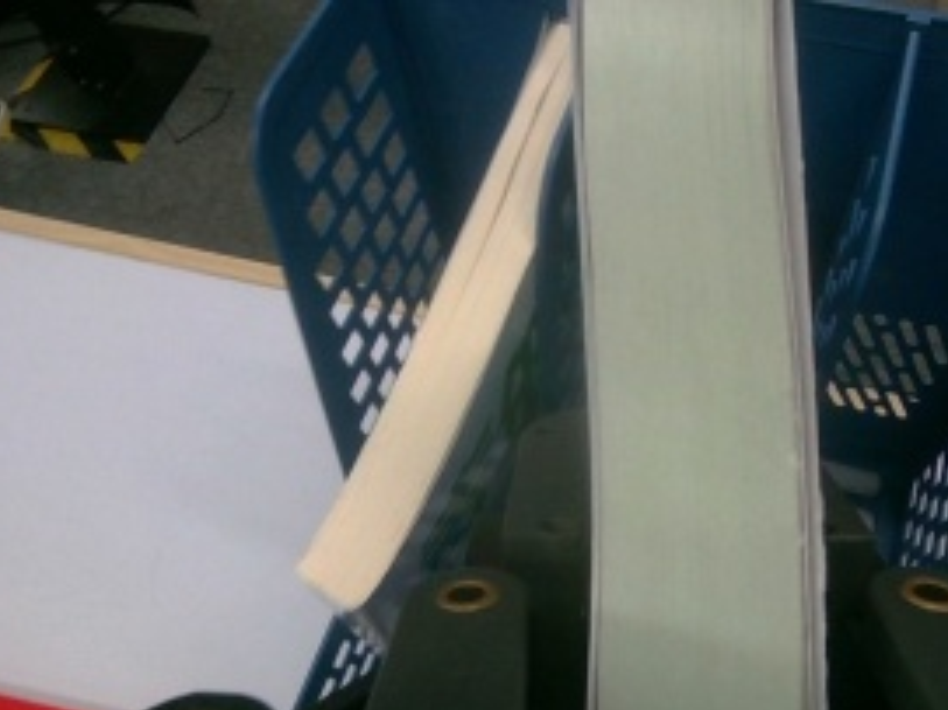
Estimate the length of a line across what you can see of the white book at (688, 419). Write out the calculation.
Actual size: about 2.1 cm
Endpoints: (590, 421), (813, 417)
Size in the image = sqrt((813 - 590)^2 + (421 - 417)^2) = 223 px
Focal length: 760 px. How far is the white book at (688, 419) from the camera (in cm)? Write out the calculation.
Distance = focal length * actual size / size in the image = 760 * 2.1 / 223 = 7.2 cm
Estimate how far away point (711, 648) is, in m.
0.070
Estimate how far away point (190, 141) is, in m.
1.483
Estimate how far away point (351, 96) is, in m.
0.241
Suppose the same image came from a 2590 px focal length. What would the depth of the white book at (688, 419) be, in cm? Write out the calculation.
Distance = focal length * actual size / size in the image = 2590 * 2.1 / 223 = 24.4 cm
